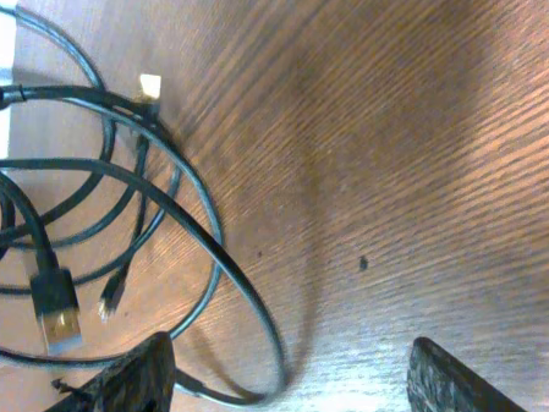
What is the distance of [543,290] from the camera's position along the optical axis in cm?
9.9

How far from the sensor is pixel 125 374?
7.1 centimetres

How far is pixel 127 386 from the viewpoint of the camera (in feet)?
0.232

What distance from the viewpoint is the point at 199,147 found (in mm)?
226

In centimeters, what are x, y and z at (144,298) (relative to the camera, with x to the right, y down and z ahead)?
(-10.8, 7.8, 33.6)

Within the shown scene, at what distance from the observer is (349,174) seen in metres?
0.145

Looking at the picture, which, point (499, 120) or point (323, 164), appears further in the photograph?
point (323, 164)

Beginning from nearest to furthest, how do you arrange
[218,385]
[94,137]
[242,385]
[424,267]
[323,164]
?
1. [424,267]
2. [323,164]
3. [242,385]
4. [218,385]
5. [94,137]

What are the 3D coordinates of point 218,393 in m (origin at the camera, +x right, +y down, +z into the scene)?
(-0.035, 0.118, 0.250)

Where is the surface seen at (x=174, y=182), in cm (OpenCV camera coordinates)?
(-6.3, -1.5, 25.6)

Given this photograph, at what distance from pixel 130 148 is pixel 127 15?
9.4 cm

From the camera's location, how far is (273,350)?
0.199 meters

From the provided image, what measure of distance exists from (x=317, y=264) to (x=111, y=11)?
10.18 inches

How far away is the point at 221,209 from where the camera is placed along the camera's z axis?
218mm

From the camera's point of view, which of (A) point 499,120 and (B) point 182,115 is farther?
(B) point 182,115

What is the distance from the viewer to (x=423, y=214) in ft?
0.403

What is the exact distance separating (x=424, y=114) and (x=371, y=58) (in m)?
0.028

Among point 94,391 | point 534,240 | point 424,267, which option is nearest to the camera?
point 94,391

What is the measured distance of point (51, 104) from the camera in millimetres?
490

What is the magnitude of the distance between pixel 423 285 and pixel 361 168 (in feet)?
0.148

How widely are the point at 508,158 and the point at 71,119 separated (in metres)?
0.439

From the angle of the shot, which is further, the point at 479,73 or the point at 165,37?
the point at 165,37
